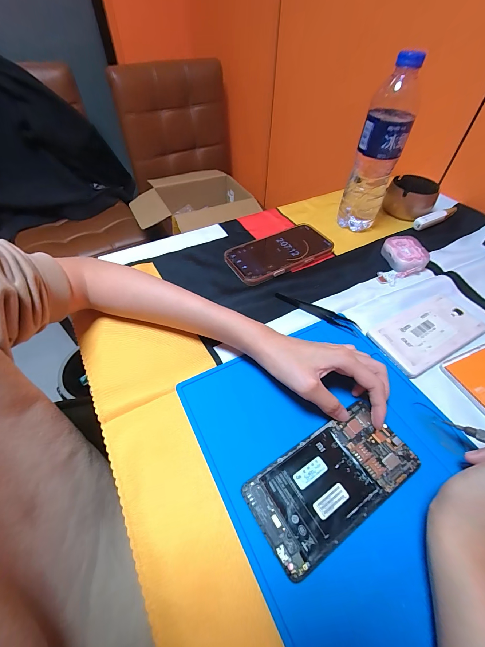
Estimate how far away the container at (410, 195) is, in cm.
53.7
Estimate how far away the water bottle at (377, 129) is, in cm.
43.1
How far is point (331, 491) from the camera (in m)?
0.244
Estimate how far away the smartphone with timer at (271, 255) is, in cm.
44.8
